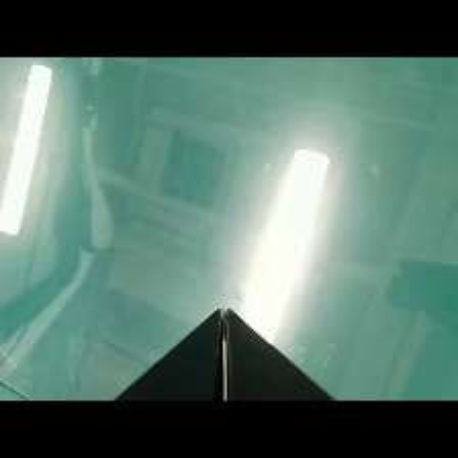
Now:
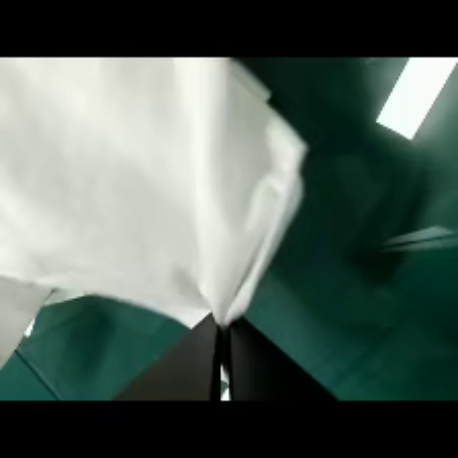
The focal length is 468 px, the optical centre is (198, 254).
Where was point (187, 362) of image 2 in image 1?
on the gripper
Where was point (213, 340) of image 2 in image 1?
on the gripper
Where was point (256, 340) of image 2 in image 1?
on the gripper
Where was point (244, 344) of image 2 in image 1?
on the gripper
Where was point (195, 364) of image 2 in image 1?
on the gripper
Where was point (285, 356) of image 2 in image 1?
on the gripper
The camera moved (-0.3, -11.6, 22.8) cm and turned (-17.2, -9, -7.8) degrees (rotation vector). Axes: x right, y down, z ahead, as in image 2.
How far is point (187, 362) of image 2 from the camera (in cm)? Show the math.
In image 1: it moves with the camera, so can't triangulate
Depth by eye ~ 12.1 cm
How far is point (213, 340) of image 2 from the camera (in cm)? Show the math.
In image 1: it moves with the camera, so can't triangulate
Depth by eye ~ 13.8 cm
